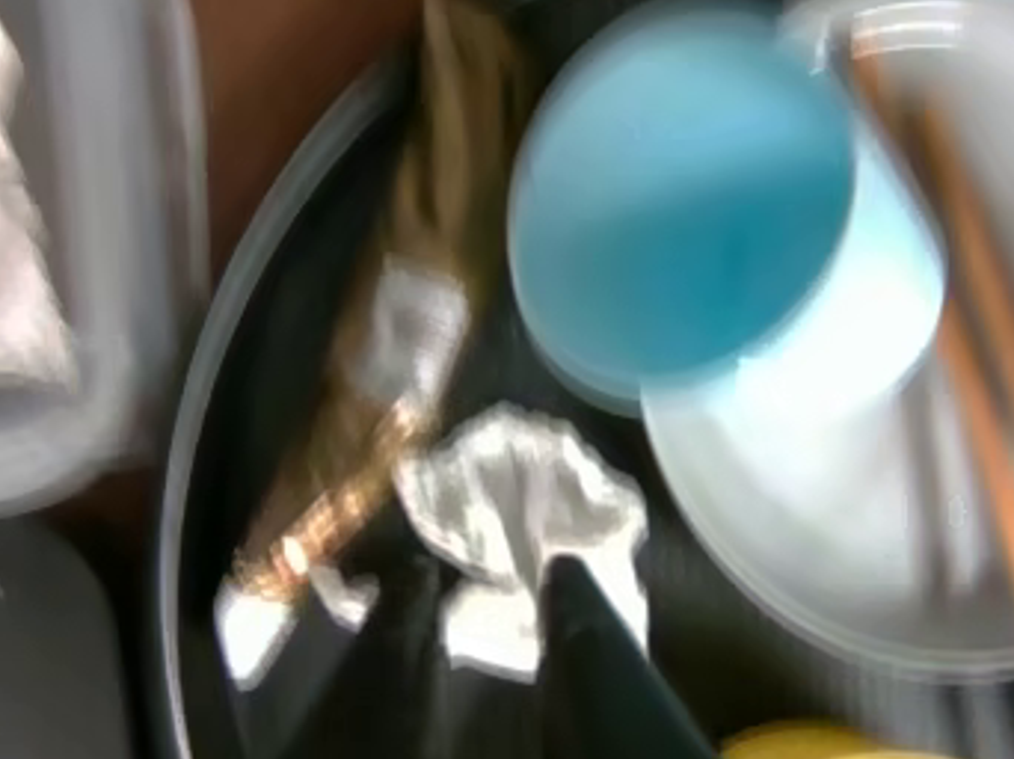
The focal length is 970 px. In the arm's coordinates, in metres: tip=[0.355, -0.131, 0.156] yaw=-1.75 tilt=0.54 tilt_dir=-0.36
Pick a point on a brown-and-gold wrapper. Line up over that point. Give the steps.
Brown-and-gold wrapper: pixel (428, 274)
Where the gripper would land: (430, 438)
Gap right in the image ≈ -0.002 m
Gap up in the image ≈ 0.041 m
Image right, in the arm's axes = (cos(yaw), sin(yaw)) = (cos(-1.75), sin(-1.75)) = (-0.178, -0.984)
Image up, in the arm's axes = (-sin(yaw), cos(yaw)) = (0.984, -0.178)
Move = gap right · image right + gap up · image up = -0.002 · (-0.178, -0.984) + 0.041 · (0.984, -0.178) = (0.041, -0.005) m
New position = tip + move = (0.355, -0.131) + (0.041, -0.005) = (0.396, -0.136) m
Length of the move = √(0.041² + (-0.005)²) = 0.041 m
Already lined up (within 0.02 m)? 0.041 ≥ 0.02, so no
